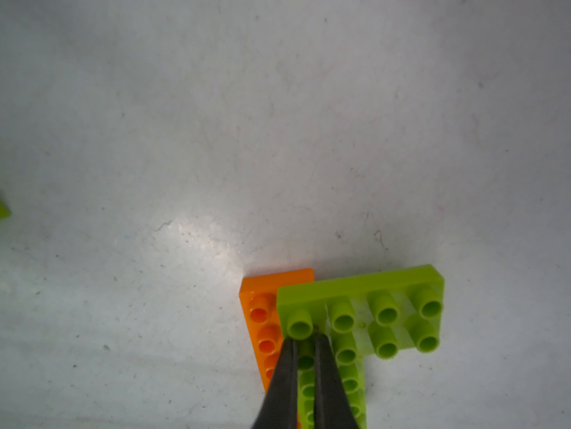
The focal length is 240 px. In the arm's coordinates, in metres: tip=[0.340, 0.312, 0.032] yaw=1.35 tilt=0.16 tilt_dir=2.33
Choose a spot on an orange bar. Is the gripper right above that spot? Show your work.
Orange bar: at (262, 323)
Where the gripper would land: (308, 352)
Offset right in the picture ≈ -0.018 m
Offset up in the picture ≈ 0.009 m
Picture right, in the arm's axes = (cos(yaw), sin(yaw)) = (cos(1.35), sin(1.35)) = (0.219, 0.976)
Picture up, in the arm's axes = (-sin(yaw), cos(yaw)) = (-0.976, 0.219)
Move = offset right × picture right + offset up × picture up = -0.018 × (0.219, 0.976) + 0.009 × (-0.976, 0.219) = (-0.013, -0.016) m
Goal = tip + move = (0.340, 0.312) + (-0.013, -0.016) = (0.327, 0.296) m
Length of the move = √((-0.013)² + (-0.016)²) = 0.021 m
Lined up (within 0.02 m)? 0.021 ≥ 0.02, so no
